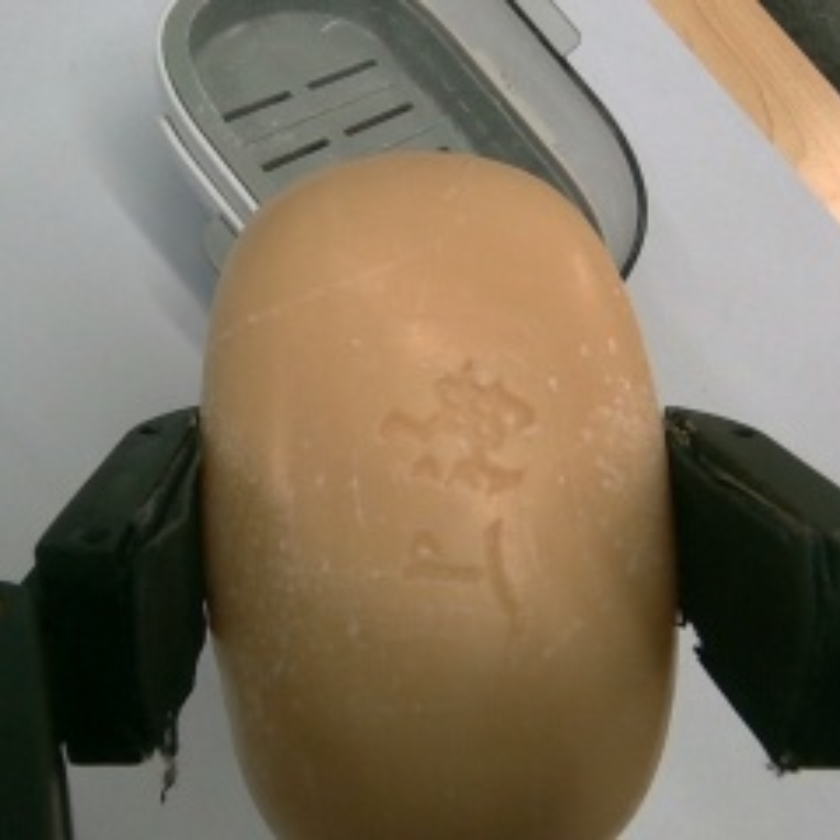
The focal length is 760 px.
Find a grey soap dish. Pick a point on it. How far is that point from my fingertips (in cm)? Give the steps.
Where the fingertips would meet: at (433, 463), depth ≈ 11.2 cm
Grey soap dish: at (334, 92), depth ≈ 20.5 cm
Forward = object depth - fingertip depth = 20.5 - 11.2 = 9.3 cm
Right of the fingertips ≈ -1.9 cm
Down from the fingertips ≈ -9.5 cm
Total distance = √(forward² + right² + down²) = √(9.3² + (-1.9)² + (-9.5)²) = 13.4 cm
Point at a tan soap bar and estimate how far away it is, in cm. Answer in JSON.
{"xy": [439, 526], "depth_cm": 7.5}
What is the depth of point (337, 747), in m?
0.075
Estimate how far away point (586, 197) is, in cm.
19.8
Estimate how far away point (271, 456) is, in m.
0.080
